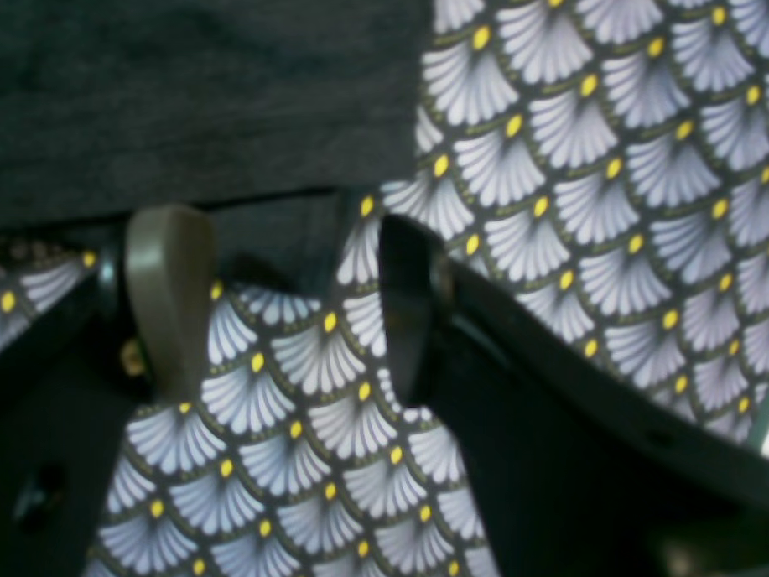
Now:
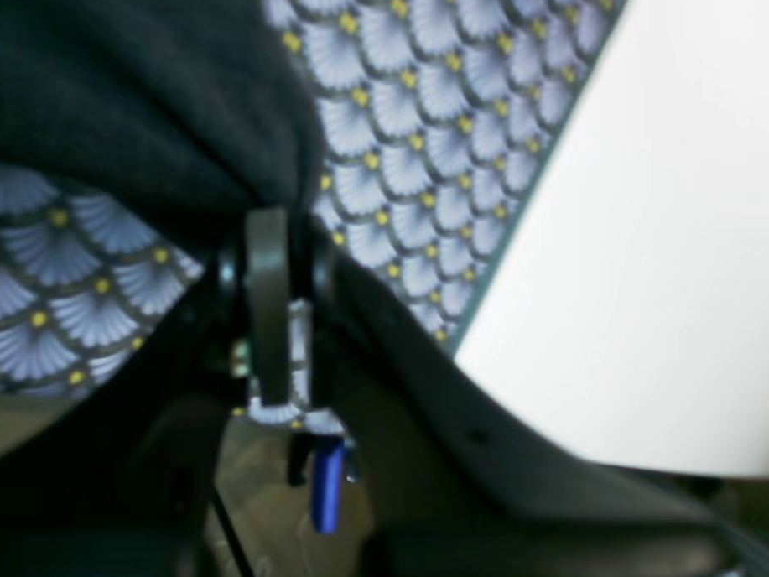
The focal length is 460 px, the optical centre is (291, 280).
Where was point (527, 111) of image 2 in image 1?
[716, 372]
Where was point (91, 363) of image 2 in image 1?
out of view
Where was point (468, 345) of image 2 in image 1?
out of view
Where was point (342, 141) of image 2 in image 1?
[441, 467]
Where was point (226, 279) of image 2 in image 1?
on the gripper
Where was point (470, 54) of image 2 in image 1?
[606, 335]
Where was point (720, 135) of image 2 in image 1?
out of view
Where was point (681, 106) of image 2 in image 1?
out of view
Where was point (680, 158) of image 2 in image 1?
out of view
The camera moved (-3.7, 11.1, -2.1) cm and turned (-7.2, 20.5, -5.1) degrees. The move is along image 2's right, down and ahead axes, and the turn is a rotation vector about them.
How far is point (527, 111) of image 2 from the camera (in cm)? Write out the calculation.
In image 1: (716, 372)
Lens distortion: small
Without the rotation = (716, 372) rotated by (7.2, -20.5, 5.1) degrees = (470, 323)
Disparity in y = 323 - 111 = 212 px
Pixels from centre = 323 - 280 = 43 px
Depth = (focal length × move down - pixels from centre × move ahead) / disparity = (460 × 11.1 - 43 × (-2.1)) / 212 = (5106 - (-90.3)) / 212 = 5196.3 / 212 = 24.5 cm
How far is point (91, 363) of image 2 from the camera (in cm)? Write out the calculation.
In image 1: out of view, so can't triangulate
Estimated depth ≈ 18.9 cm
